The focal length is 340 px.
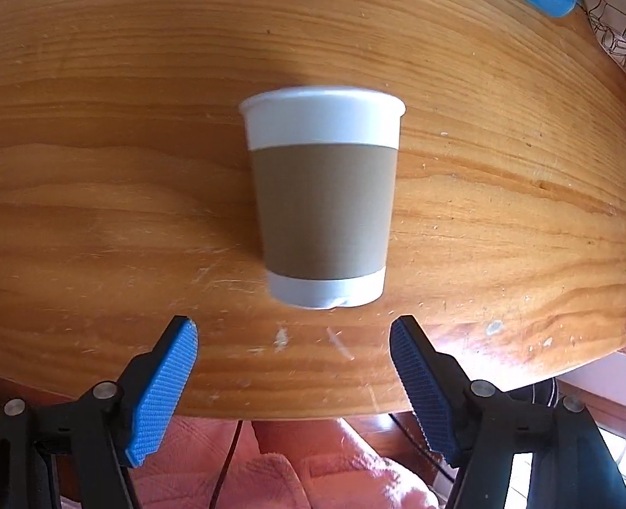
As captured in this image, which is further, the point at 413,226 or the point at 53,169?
the point at 413,226

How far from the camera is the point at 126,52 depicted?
147 mm

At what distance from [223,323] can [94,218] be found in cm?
8.9

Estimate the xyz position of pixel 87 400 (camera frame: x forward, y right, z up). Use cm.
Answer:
(6.6, -5.6, -3.9)

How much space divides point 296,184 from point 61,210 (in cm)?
13.1

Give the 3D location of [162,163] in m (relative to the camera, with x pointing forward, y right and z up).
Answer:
(0.158, -0.078, 0.046)

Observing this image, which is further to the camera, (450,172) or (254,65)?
(450,172)

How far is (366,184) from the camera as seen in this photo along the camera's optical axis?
0.13m

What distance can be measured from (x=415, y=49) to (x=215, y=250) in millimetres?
183

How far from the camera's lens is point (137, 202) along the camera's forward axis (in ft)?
0.51

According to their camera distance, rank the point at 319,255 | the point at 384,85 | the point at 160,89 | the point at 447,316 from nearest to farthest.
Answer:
1. the point at 319,255
2. the point at 160,89
3. the point at 384,85
4. the point at 447,316

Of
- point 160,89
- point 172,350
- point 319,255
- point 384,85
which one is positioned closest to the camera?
point 172,350

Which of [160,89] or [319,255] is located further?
[160,89]

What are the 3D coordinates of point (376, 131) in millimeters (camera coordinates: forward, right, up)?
(121, 25, 46)

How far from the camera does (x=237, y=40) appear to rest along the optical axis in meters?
0.16

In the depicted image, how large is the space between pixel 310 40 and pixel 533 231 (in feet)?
0.70

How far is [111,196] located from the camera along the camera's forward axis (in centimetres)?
15.2

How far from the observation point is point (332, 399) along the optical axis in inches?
7.53

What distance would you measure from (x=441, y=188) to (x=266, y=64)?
0.427ft

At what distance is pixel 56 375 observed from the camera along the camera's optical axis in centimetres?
14.8

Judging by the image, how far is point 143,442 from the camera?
66 mm

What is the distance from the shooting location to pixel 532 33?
226 millimetres

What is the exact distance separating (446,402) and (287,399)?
12.8 centimetres
